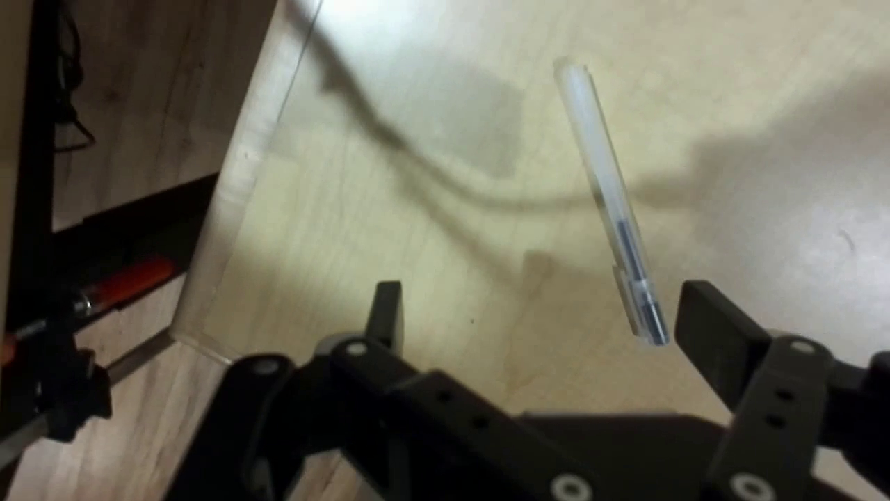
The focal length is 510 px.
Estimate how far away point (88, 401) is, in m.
0.376
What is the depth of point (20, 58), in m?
0.248
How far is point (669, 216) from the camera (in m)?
0.242
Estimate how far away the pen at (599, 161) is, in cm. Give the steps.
Real span: about 14.4 cm
Edges: (569, 60), (654, 345)
Apparent span = sqrt((654 - 569)^2 + (345 - 60)^2) = 297 px
Depth = focal length * real span / apparent span = 510 * 14.4 / 297 = 24.7 cm
